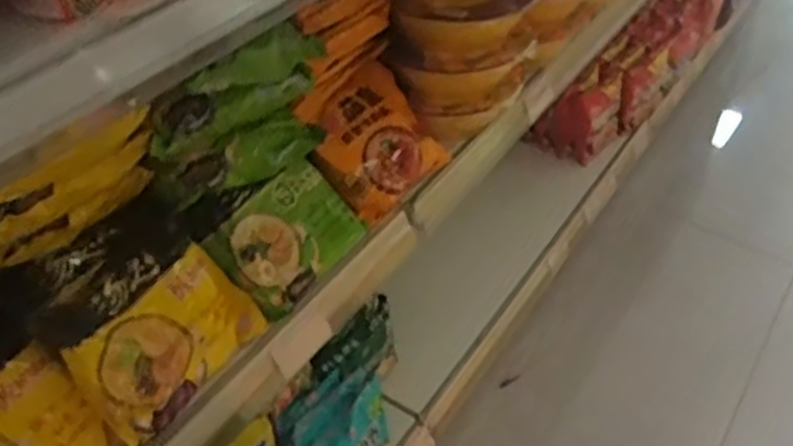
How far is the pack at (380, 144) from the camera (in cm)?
82.1
